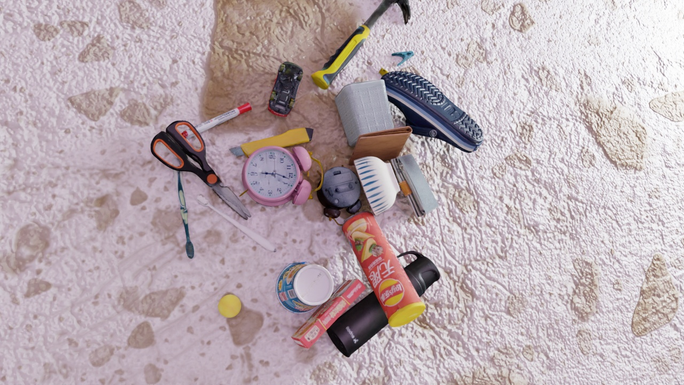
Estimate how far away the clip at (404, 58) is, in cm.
111.5
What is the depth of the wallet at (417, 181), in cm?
101.3
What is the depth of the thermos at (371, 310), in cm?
94.7
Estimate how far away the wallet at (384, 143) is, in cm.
99.7
